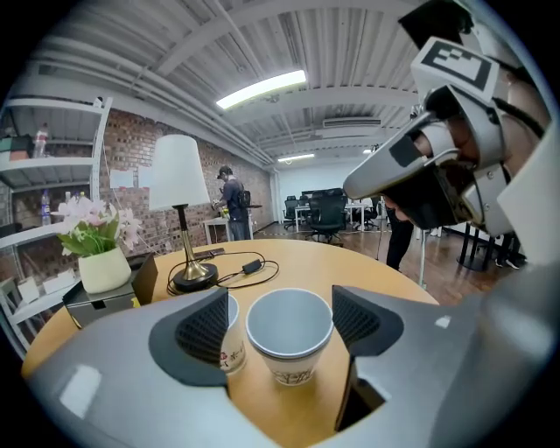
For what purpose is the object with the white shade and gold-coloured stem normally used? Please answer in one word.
Lighting
Camera-to-spot at <244, 248> range? Reply in plain English.
The camera is 60 centimeters from the spot at <244, 248>.
Between the spot at <219, 117> and the spot at <278, 164>, which is nearer the lens? Reply in plain English.
I'd say the spot at <219, 117>.
How far from the camera would you say the spot at <313, 163> is? Reply in plain English.
Estimated at 467 centimeters.
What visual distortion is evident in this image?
Fisheye lens distortion
What's the depth to the point at <185, 220>? Reply in plain English.
30 centimeters, roughly.
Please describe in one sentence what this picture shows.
A wide-angle view from a gripper shows its dark-padded jaws near two cups on a round wooden table, with a lamp and a pot of flowers on the table and an office-like room with people in the background.
